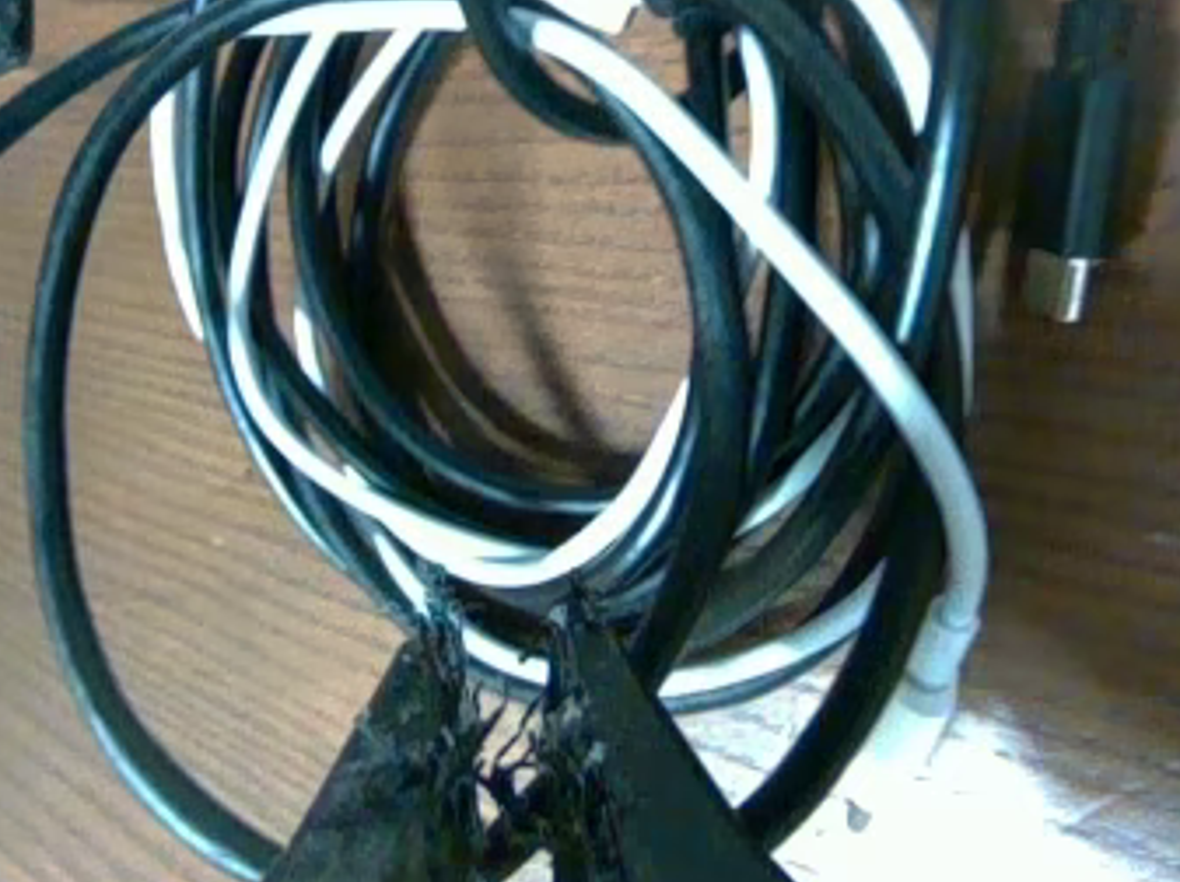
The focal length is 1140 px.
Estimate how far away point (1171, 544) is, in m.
0.111
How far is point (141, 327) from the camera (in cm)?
22.3
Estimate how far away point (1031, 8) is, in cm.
12.4
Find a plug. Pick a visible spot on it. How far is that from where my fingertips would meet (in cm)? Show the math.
Where the fingertips would meet: at (470, 730), depth: about 9.5 cm
Plug: at (1080, 110), depth: about 11.2 cm
Ahead = object depth - fingertip depth = 11.2 - 9.5 = 1.7 cm
Right of the fingertips: about 6.0 cm
Down from the fingertips: about -5.5 cm
Total distance = sqrt(ahead^2 + right^2 + down^2) = sqrt(1.7^2 + 6.0^2 + (-5.5)^2) = 8.3 cm
